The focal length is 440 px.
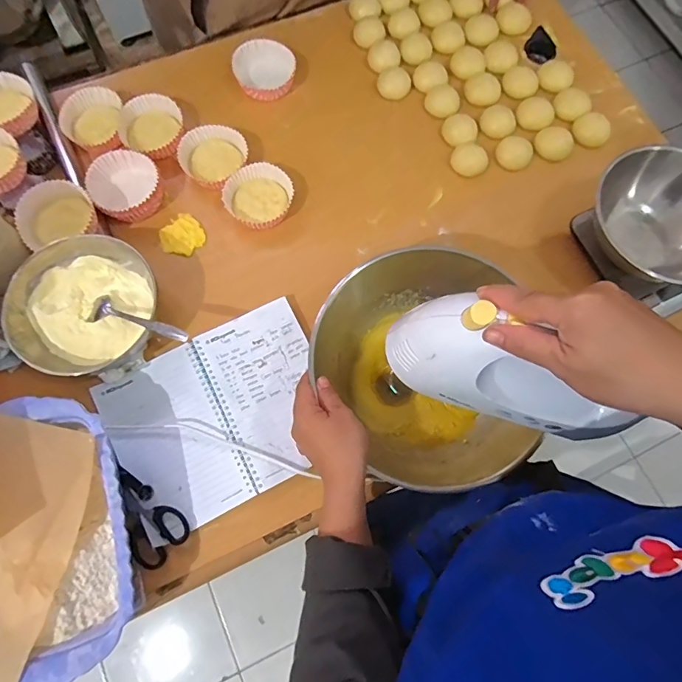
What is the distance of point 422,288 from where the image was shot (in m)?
0.558

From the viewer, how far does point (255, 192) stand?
62.1 cm

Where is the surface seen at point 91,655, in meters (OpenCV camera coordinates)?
(-0.232, 0.293, 0.414)

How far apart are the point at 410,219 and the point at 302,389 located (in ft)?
1.011

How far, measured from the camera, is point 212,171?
640 millimetres

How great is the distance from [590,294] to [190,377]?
1.490 ft

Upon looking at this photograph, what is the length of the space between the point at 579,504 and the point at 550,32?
2.537ft

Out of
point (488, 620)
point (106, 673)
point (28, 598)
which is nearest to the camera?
point (488, 620)

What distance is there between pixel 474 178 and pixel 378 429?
1.288ft

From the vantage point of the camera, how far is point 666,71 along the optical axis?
1581 mm

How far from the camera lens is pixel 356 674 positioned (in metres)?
0.308

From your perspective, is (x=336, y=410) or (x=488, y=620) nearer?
(x=488, y=620)

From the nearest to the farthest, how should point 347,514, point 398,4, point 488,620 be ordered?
point 488,620 → point 347,514 → point 398,4

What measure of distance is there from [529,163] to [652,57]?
1488 mm

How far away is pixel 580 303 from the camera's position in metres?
0.264

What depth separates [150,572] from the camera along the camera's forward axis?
0.492m

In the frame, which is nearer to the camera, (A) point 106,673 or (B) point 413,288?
(B) point 413,288

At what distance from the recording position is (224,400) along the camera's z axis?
0.547 meters

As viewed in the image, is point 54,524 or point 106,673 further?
point 106,673

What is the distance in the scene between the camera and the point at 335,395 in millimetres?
451

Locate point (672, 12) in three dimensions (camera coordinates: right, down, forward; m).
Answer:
(1.151, -1.143, 1.545)

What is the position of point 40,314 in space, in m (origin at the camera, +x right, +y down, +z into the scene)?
(-0.366, -0.032, 0.540)

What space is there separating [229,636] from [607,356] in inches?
47.98
